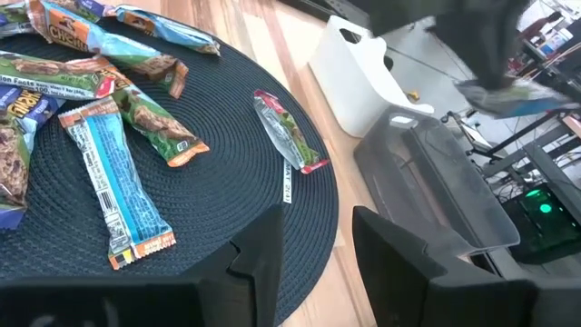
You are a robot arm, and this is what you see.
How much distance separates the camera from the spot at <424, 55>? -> 442.1 centimetres.
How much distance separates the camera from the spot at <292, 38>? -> 55.0 centimetres.
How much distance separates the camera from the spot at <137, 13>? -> 31.7 centimetres.
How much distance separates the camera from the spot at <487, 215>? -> 38.5 centimetres.
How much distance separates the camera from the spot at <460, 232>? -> 41.8 centimetres.
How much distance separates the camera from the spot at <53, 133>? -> 22.1 centimetres.
